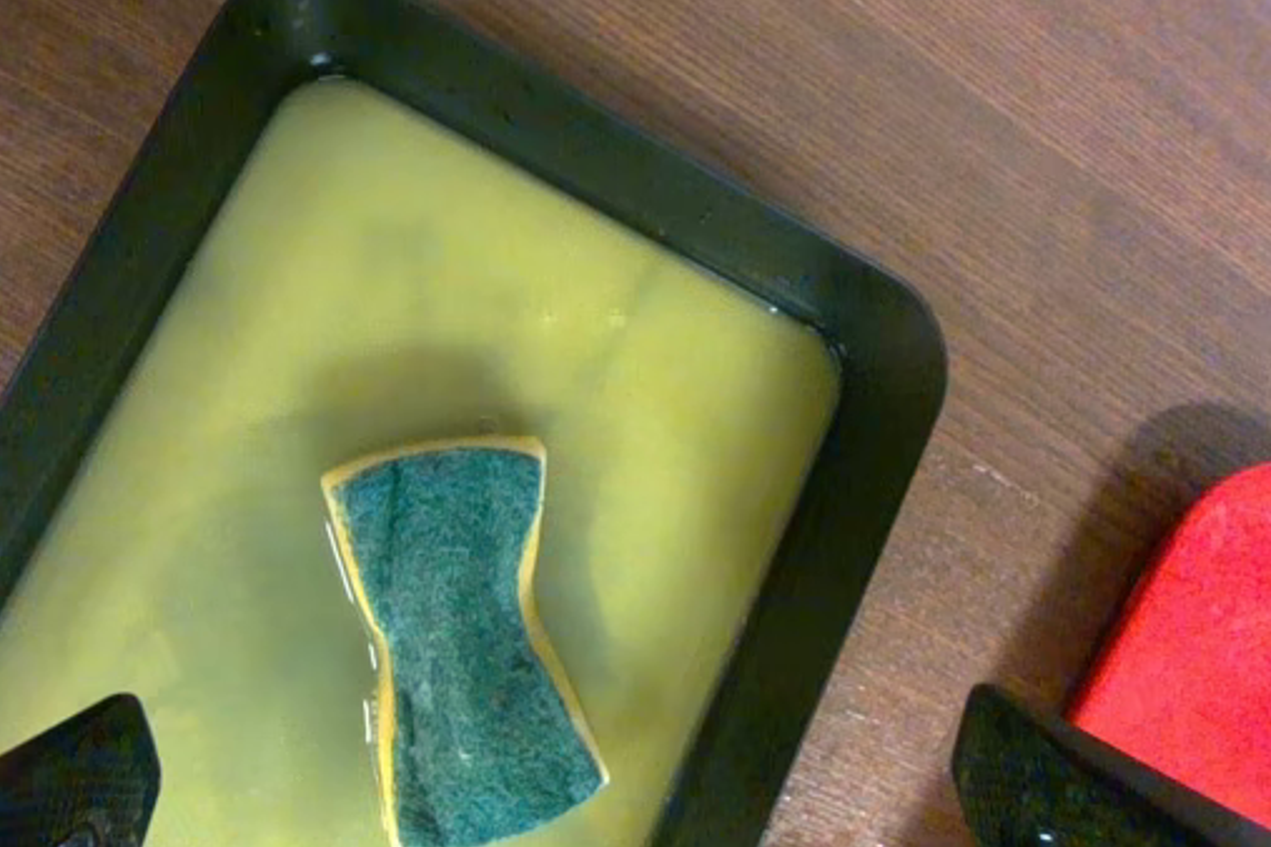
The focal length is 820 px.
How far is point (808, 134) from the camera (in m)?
0.24
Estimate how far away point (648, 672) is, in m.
0.22
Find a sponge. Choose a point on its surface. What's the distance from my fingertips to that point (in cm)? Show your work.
Where the fingertips would meet: at (554, 736), depth ≈ 9.5 cm
Sponge: at (490, 763), depth ≈ 18.5 cm
Ahead = object depth − fingertip depth = 18.5 − 9.5 = 9.0 cm
Right of the fingertips ≈ -1.6 cm
Down from the fingertips ≈ 3.8 cm
Distance = √(ahead² + right² + down²) = √(9.0² + (-1.6)² + 3.8²) = 9.9 cm
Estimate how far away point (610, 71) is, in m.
0.23
